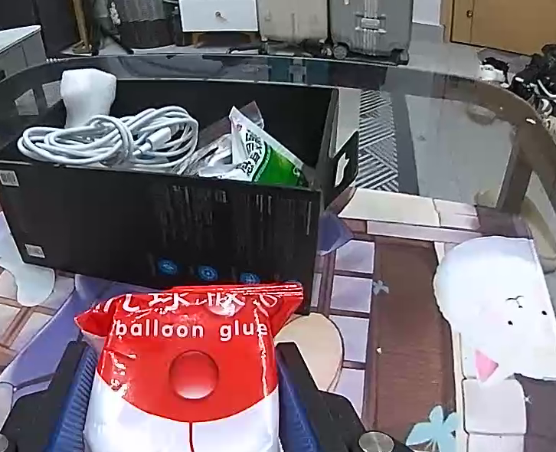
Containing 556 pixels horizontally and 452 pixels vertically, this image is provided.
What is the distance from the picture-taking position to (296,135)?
0.30 m

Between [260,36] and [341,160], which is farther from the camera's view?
[260,36]

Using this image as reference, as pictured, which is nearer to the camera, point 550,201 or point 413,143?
point 550,201

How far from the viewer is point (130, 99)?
0.996ft

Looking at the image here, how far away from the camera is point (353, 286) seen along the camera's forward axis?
0.828 ft

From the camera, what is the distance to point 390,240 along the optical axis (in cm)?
28.4

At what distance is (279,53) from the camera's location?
189.4 centimetres

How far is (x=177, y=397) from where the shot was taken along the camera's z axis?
3.95 inches

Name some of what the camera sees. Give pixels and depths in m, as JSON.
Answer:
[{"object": "packet", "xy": [185, 399], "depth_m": 0.100}]

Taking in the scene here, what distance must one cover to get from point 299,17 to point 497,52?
107.5cm

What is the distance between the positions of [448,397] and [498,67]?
1760 millimetres

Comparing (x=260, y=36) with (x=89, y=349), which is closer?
(x=89, y=349)

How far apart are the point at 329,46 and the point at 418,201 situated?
1.74 m

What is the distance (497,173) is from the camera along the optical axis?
1.244 ft

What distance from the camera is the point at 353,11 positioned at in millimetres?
1754

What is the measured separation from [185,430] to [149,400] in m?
0.01

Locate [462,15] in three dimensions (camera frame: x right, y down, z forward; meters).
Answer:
(0.983, -1.049, 2.102)

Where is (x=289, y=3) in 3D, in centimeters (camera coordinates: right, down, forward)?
(8.2, -91.8, 180.5)
